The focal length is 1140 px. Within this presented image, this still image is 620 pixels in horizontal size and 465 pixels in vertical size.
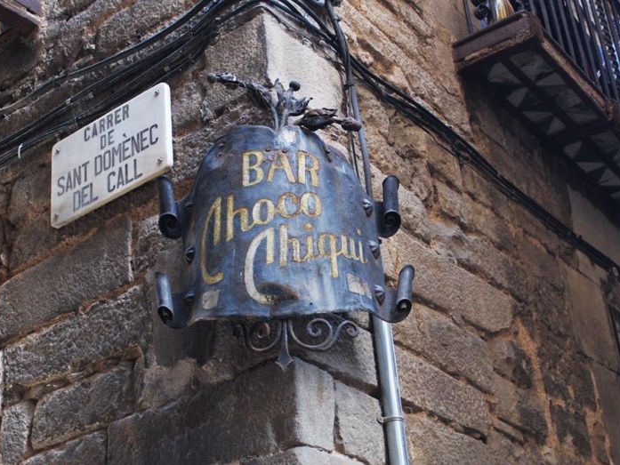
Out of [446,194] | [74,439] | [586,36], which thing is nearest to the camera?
[74,439]

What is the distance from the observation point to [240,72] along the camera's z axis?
3445 millimetres

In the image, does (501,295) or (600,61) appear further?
(600,61)

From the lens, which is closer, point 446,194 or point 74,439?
point 74,439

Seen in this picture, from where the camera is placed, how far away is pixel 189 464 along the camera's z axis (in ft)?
9.86

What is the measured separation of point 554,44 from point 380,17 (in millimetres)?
742

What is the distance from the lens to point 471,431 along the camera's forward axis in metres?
3.64

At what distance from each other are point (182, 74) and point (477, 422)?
4.78ft

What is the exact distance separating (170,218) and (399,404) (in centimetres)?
81

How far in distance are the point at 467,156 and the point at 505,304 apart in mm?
573

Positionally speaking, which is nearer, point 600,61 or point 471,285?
point 471,285

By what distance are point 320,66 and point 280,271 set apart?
95 cm

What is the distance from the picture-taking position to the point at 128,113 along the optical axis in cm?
362

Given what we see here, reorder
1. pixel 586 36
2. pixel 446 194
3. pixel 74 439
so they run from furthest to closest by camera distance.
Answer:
pixel 586 36, pixel 446 194, pixel 74 439

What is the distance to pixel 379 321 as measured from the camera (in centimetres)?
322

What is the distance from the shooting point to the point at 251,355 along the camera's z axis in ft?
9.83

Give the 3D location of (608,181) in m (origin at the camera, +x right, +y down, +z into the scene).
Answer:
(1.37, -0.23, 5.27)

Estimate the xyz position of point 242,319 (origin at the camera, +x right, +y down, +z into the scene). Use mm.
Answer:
(-174, 224, 2942)

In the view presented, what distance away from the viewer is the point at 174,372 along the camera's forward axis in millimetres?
3188

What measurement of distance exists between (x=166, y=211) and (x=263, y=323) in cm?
43

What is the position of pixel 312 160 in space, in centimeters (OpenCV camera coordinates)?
(1, -19, 308)

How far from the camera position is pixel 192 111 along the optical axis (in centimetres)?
352

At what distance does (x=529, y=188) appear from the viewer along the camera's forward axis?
4.70 metres
